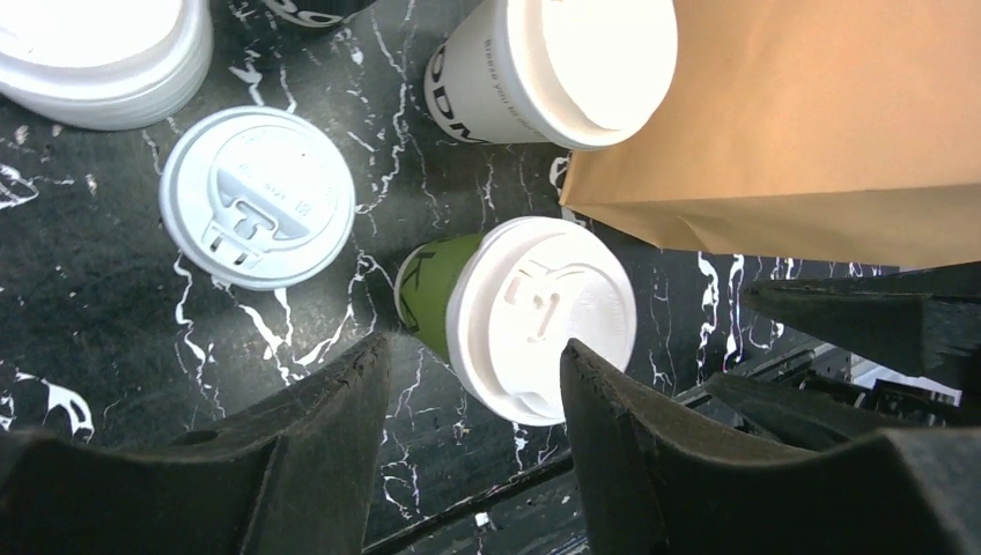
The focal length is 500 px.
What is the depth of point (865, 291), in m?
0.16
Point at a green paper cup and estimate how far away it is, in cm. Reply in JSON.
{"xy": [430, 293], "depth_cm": 24.1}
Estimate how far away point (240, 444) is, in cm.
6.7
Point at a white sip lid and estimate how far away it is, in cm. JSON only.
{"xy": [540, 318], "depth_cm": 20.0}
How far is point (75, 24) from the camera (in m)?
0.17
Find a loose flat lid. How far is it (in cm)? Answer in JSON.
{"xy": [257, 197], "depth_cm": 23.7}
